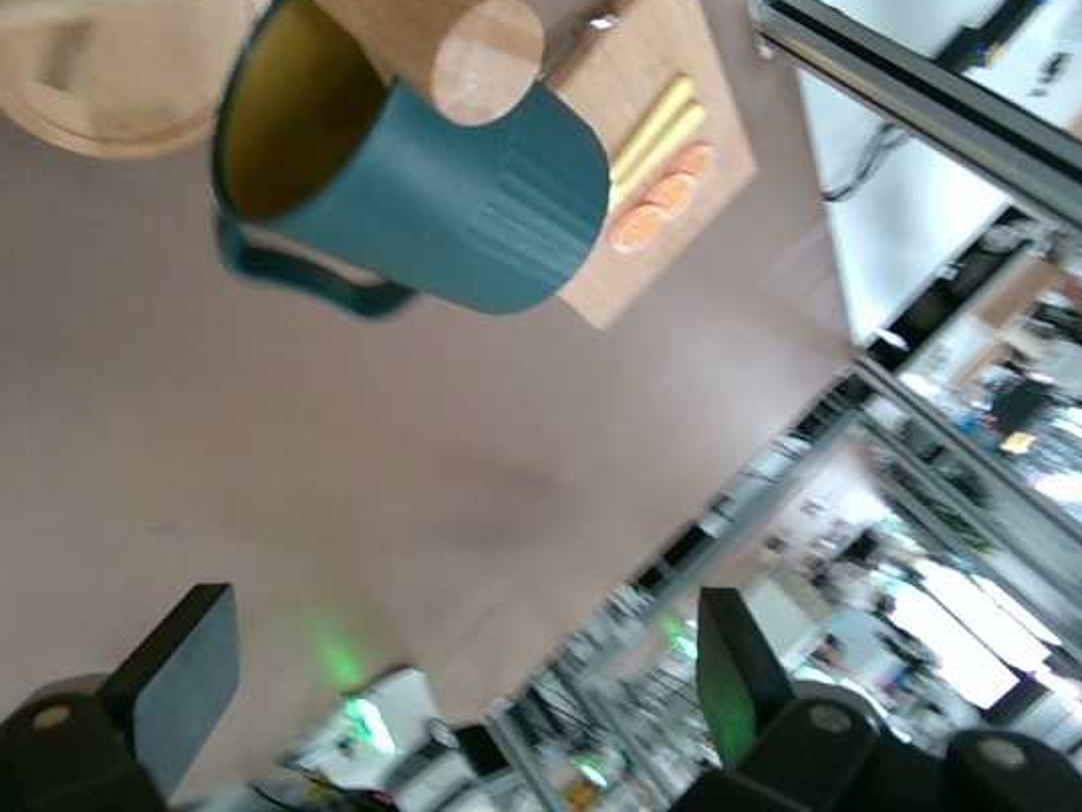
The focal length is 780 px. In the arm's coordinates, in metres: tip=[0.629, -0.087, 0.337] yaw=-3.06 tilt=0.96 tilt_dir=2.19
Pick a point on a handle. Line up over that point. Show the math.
Handle: at (256, 262)
Spot straight below the gripper: (29, 11)
Error right in the image ≈ 0.009 m
Error up in the image ≈ 0.013 m, ignoring height (the point only appears below the landing spot because of the viewpoint)
Image right, in the arm's axes = (cos(yaw), sin(yaw)) = (cos(-3.06), sin(-3.06)) = (-0.997, -0.082)
Image up, in the arm's axes = (-sin(yaw), cos(yaw)) = (0.082, -0.997)
Move = error right × image right + error up × image up = 0.009 × (-0.997, -0.082) + 0.013 × (0.082, -0.997) = (-0.008, -0.014) m
Target = tip + move = (0.629, -0.087) + (-0.008, -0.014) = (0.621, -0.101) m
Distance to move = √((-0.008)² + (-0.014)²) = 0.016 m
Lined up already (within 0.02 m)? 0.016 < 0.02, so yes
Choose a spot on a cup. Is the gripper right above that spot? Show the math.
Cup: at (454, 218)
Spot straight below the gripper: (29, 11)
Error right in the image ≈ 0.047 m
Error up in the image ≈ 0.041 m, ignoring height (the point only appears below the landing spot because of the viewpoint)
Image right, in the arm's axes = (cos(yaw), sin(yaw)) = (cos(-3.06), sin(-3.06)) = (-0.997, -0.082)
Image up, in the arm's axes = (-sin(yaw), cos(yaw)) = (0.082, -0.997)
Move = error right × image right + error up × image up = 0.047 × (-0.997, -0.082) + 0.041 × (0.082, -0.997) = (-0.043, -0.045) m
Target = tip + move = (0.629, -0.087) + (-0.043, -0.045) = (0.586, -0.132) m
Distance to move = √((-0.043)² + (-0.045)²) = 0.062 m
Lined up (within 0.02 m)? 0.062 ≥ 0.02, so no
